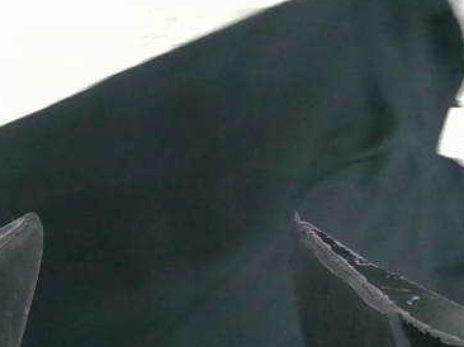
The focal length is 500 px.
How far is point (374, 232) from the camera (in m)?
0.262
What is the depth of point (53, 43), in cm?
19.5
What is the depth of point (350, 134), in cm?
26.2
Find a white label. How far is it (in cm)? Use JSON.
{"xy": [459, 143], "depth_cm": 31.0}
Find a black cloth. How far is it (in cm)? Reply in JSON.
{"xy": [166, 177], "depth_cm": 20.6}
